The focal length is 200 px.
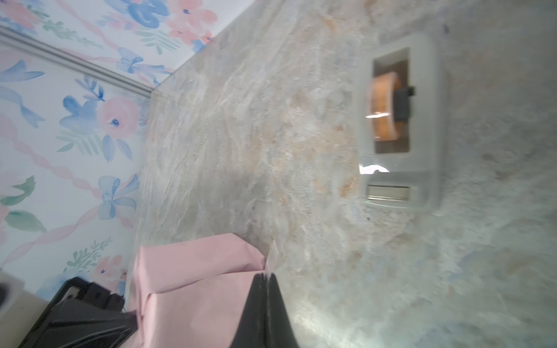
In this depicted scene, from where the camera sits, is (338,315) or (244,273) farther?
(244,273)

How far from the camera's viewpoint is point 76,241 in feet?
2.062

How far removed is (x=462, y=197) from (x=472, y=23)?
4.88 inches

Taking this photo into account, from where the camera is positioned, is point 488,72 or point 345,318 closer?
point 488,72

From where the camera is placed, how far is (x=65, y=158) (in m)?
0.614

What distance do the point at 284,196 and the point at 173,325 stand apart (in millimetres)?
167

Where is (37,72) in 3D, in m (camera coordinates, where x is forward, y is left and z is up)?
(0.573, 0.664, 0.280)

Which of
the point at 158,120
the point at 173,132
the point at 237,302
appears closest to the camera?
the point at 237,302

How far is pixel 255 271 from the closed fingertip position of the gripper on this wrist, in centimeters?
15.9

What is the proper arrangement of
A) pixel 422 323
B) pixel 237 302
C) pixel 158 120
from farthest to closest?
1. pixel 158 120
2. pixel 237 302
3. pixel 422 323

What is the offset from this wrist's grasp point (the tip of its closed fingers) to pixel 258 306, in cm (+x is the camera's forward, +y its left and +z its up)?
(-2.2, 0.1, 0.5)

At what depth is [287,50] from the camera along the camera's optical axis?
27.9 centimetres

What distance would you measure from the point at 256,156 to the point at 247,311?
23.8 centimetres

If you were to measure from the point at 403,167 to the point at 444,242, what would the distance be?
0.205 ft

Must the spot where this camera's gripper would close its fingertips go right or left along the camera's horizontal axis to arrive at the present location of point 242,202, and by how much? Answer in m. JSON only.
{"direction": "left", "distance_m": 0.032}

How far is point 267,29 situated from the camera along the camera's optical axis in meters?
0.313

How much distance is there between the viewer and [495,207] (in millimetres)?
131

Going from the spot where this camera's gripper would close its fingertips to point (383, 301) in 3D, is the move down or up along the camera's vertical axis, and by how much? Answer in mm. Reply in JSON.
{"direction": "down", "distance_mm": 52}

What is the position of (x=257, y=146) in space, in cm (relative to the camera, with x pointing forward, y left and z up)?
(29.9, 1.0, 3.9)

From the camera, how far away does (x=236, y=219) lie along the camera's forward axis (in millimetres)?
311

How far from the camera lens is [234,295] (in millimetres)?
223

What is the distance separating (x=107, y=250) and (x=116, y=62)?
59.3 cm

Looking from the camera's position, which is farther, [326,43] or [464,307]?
[326,43]

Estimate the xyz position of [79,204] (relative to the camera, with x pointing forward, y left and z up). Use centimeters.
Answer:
(63.6, 59.7, -9.3)

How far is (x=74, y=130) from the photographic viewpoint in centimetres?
63.0

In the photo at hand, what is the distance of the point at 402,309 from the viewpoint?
0.158 meters

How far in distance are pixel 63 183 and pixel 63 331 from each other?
62.3cm
